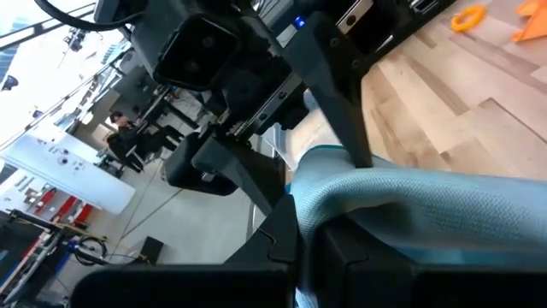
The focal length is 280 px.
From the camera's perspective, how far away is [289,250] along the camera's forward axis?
0.064 m

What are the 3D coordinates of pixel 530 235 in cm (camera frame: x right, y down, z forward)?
(6.8, 2.1, 7.4)

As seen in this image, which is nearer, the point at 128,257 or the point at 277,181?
the point at 277,181

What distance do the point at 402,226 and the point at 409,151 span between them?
0.344 meters

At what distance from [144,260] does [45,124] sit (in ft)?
10.499

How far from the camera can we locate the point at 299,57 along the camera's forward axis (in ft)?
0.488

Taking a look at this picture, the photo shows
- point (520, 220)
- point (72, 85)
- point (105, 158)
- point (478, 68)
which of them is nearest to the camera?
point (520, 220)

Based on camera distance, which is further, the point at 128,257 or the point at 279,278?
the point at 128,257

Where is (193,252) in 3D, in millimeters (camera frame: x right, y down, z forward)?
(-796, 929, 2675)

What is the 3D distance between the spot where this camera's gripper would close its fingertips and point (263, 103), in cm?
10.0

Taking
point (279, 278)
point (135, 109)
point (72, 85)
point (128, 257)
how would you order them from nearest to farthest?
point (279, 278), point (128, 257), point (135, 109), point (72, 85)

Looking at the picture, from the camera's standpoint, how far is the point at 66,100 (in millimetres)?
4620

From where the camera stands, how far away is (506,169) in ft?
0.952

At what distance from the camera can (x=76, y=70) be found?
4614 millimetres

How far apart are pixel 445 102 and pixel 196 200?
10.966ft

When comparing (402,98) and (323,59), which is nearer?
(323,59)

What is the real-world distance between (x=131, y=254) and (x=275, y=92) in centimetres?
382.6

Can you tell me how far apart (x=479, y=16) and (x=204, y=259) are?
2.498 metres

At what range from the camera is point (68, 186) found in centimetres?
466.7

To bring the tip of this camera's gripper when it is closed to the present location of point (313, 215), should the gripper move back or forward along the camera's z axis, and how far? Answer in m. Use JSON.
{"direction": "back", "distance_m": 0.028}

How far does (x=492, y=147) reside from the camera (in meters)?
0.315

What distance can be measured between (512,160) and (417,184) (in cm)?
29.7

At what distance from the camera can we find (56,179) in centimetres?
457.9

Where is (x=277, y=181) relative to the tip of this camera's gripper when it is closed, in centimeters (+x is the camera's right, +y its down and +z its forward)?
(-0.9, -0.2, 8.1)

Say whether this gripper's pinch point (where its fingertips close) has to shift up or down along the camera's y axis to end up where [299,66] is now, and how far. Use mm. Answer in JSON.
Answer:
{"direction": "up", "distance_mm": 68}

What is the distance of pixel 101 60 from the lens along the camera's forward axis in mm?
4772

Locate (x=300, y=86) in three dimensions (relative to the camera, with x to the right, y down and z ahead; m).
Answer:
(0.016, -0.047, 0.185)
